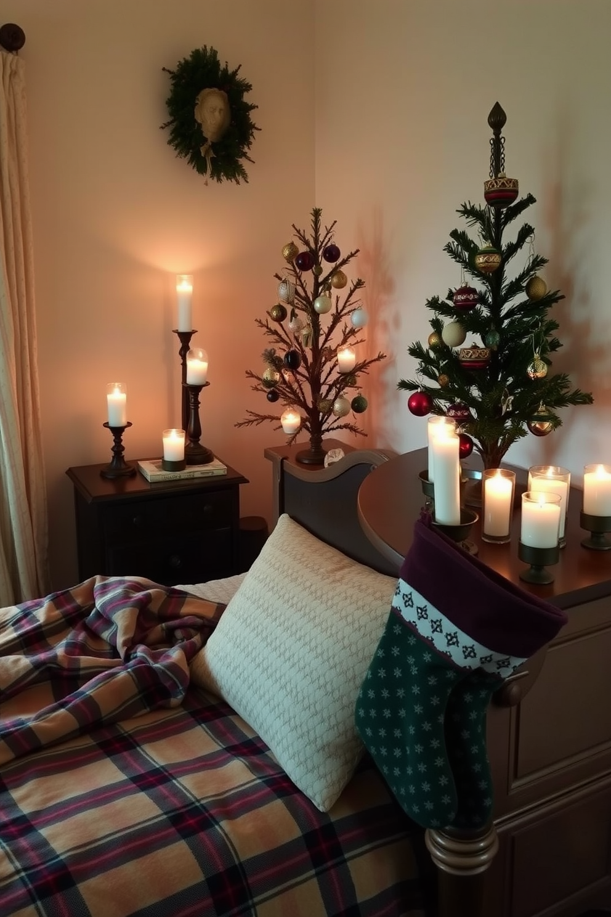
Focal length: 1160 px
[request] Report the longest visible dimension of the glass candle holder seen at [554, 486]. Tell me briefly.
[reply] Looks like 0.13 metres.
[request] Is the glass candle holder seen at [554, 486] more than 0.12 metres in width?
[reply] No.
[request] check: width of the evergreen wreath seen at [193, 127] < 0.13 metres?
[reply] No.
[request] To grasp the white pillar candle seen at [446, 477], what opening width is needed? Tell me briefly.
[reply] The white pillar candle seen at [446, 477]: about 0.04 metres.
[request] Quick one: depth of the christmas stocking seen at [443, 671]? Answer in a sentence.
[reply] That's 1.60 metres.
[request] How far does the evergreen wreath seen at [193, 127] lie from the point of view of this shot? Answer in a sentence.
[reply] Its depth is about 3.06 metres.
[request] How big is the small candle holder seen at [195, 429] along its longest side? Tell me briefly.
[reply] Around 0.21 metres long.
